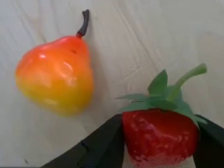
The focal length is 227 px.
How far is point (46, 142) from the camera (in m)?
0.11
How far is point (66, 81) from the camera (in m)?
0.09
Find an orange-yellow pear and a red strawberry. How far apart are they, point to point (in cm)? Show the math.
Orange-yellow pear: at (55, 78), depth ≈ 8.7 cm
Red strawberry: at (161, 138), depth ≈ 8.5 cm
Offset in the image plane ≈ 4.6 cm
Depth offset = 8.7 − 8.5 = 0.2 cm
Total distance = √(offset in the image plane² + depth offset²) = √(4.6² + 0.2²) = 4.6 cm
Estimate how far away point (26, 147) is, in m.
0.11
